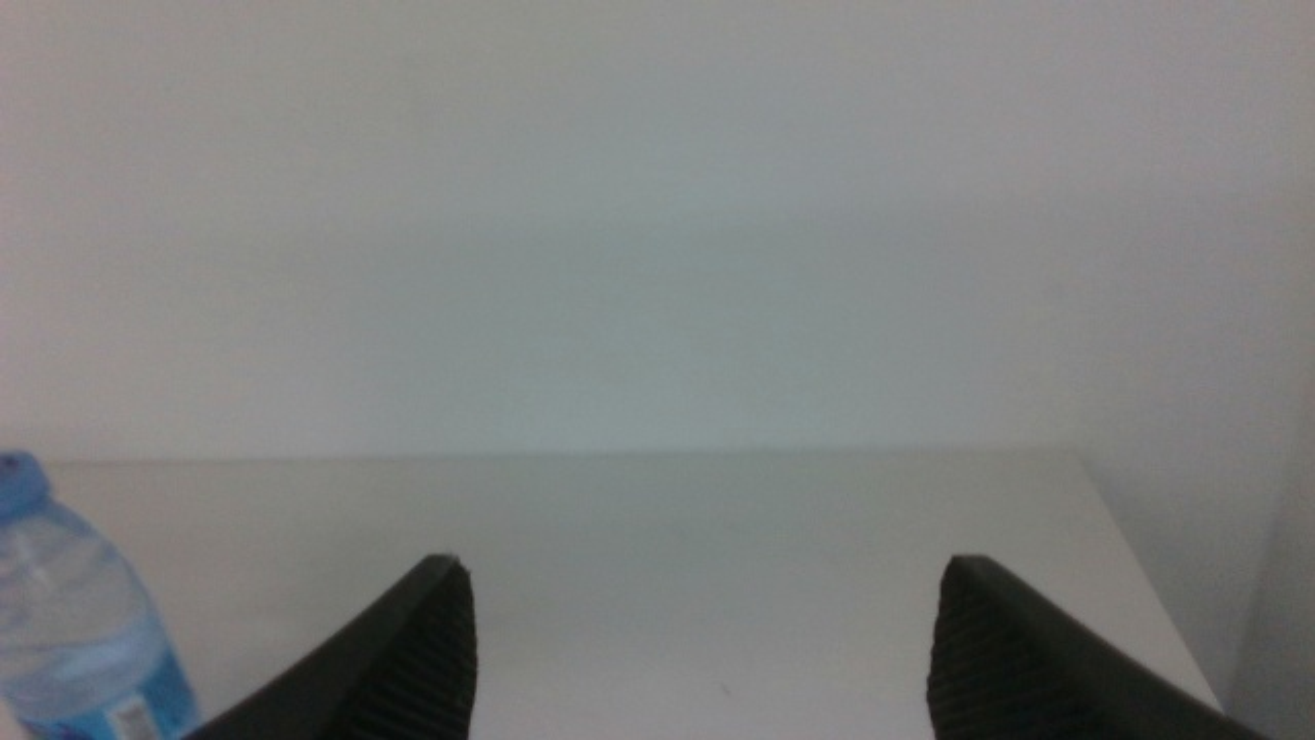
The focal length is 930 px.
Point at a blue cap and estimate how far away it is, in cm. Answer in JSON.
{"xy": [25, 486], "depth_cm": 36.5}
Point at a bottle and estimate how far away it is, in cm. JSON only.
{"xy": [93, 681], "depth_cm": 39.8}
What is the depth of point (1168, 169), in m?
0.545
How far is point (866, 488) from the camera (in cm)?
61.4
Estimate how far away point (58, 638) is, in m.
0.387
